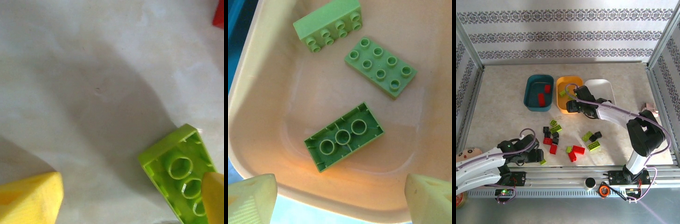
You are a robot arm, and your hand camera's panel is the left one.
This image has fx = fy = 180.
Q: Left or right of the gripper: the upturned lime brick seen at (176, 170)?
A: right
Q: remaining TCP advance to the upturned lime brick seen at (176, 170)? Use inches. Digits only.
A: 0.2
